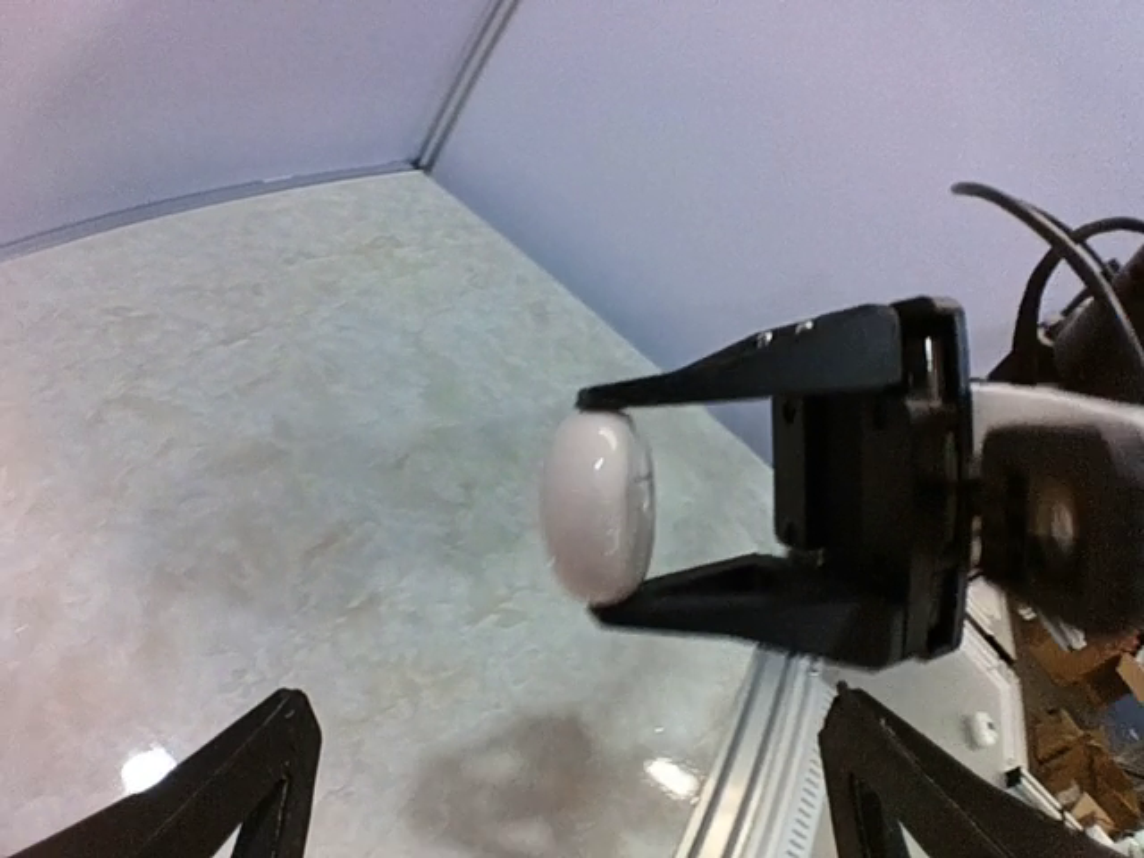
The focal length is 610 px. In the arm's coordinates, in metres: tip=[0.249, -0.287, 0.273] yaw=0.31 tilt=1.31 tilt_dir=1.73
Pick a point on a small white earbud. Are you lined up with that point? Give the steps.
Small white earbud: pixel (597, 487)
Spot straight below the gripper: (308, 847)
Error right in the picture ≈ 0.004 m
Error up in the picture ≈ 0.055 m
Picture right, in the arm's axes = (cos(yaw), sin(yaw)) = (cos(0.31), sin(0.31)) = (0.952, 0.305)
Picture up, in the arm's axes = (-sin(yaw), cos(yaw)) = (-0.305, 0.952)
Move = error right × picture right + error up × picture up = 0.004 × (0.952, 0.305) + 0.055 × (-0.305, 0.952) = (-0.013, 0.054) m
Target = tip + move = (0.249, -0.287) + (-0.013, 0.054) = (0.236, -0.233) m
Length of the move = √((-0.013)² + 0.054²) = 0.056 m
Lined up (within 0.02 m)? 0.056 ≥ 0.02, so no
